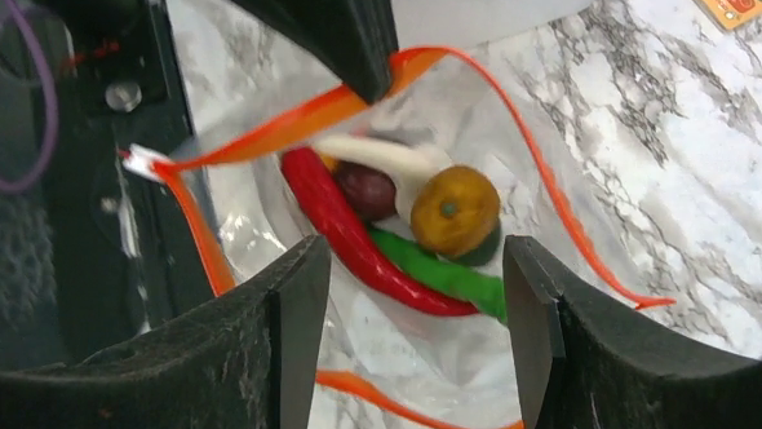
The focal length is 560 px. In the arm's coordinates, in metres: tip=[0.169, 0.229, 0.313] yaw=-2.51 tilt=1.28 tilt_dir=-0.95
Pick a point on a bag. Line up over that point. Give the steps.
Bag: pixel (441, 384)
Spot straight below the gripper: (414, 356)
Gap right in the image ≈ 0.020 m
Gap up in the image ≈ -0.020 m
Image right, in the arm's axes = (cos(yaw), sin(yaw)) = (cos(-2.51), sin(-2.51)) = (-0.807, -0.590)
Image up, in the arm's axes = (-sin(yaw), cos(yaw)) = (0.590, -0.807)
Move = gap right * image right + gap up * image up = 0.020 * (-0.807, -0.590) + (-0.020) * (0.590, -0.807) = (-0.028, 0.004) m
New position = tip + move = (0.169, 0.229) + (-0.028, 0.004) = (0.141, 0.233) m
Length of the move = sqrt((-0.028)^2 + 0.004^2) = 0.028 m
Lined up before moving (within 0.02 m)? 0.028 >= 0.02, so no
